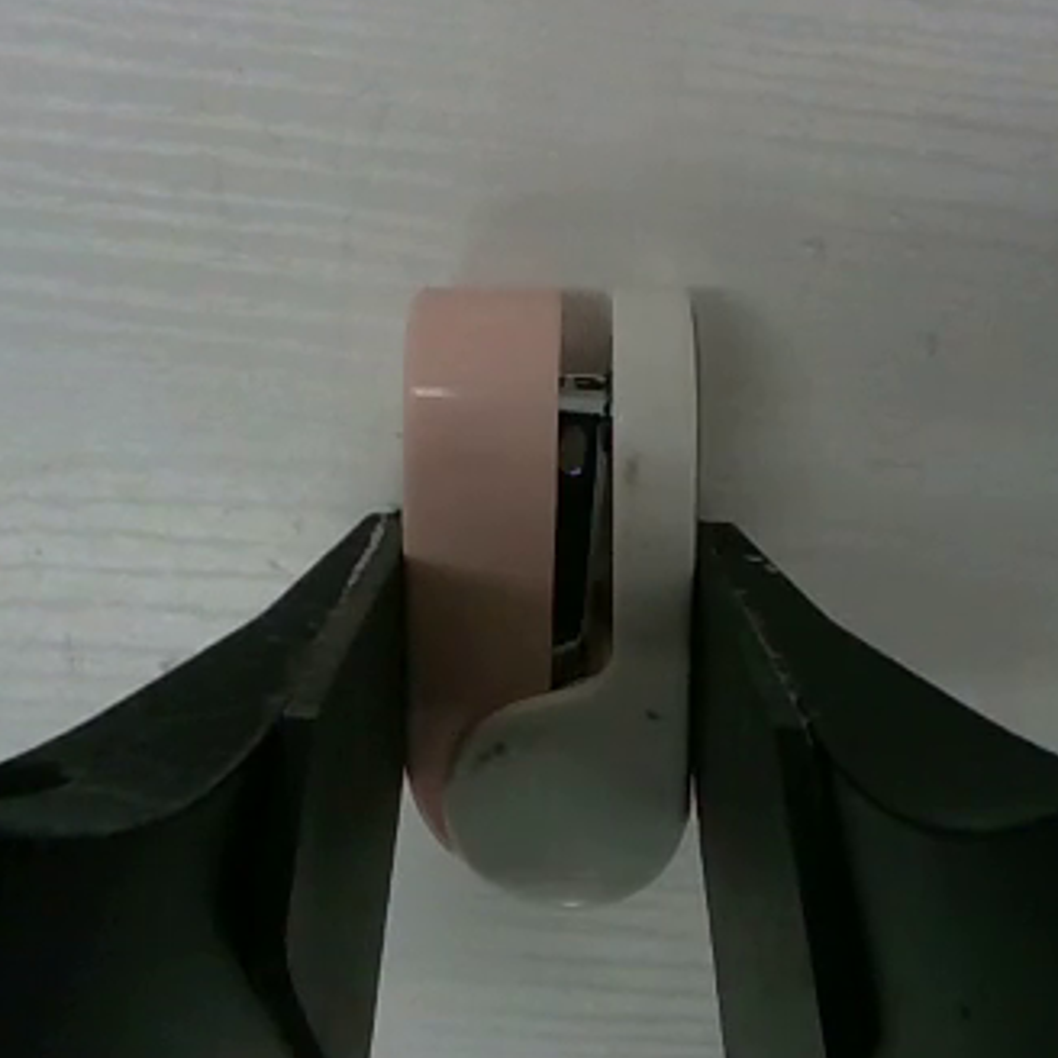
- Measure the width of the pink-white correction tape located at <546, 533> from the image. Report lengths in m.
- The physical width of the pink-white correction tape located at <546, 533> comes out to 0.028 m.
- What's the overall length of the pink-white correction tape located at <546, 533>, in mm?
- End to end, the pink-white correction tape located at <546, 533> spans about 64 mm.
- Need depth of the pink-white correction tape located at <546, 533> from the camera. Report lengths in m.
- Along the camera's viewing axis, the pink-white correction tape located at <546, 533> is 0.126 m out.
